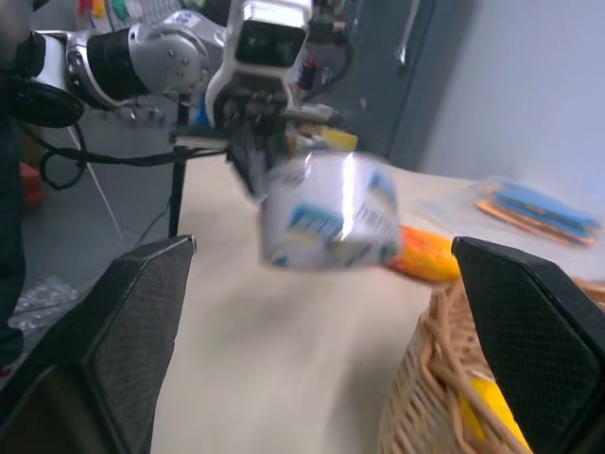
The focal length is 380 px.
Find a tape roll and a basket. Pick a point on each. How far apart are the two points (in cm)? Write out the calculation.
Tape roll: at (328, 210), depth ≈ 18.4 cm
Basket: at (421, 421), depth ≈ 16.9 cm
Difference in the image plane ≈ 10.5 cm
Depth difference = 18.4 - 16.9 = 1.5 cm
Straight-line distance = √(difference in the image plane² + depth difference²) = √(10.5² + 1.5²) = 10.6 cm
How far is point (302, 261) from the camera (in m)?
0.190
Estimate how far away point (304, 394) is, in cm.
24.7
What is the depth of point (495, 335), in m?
0.079
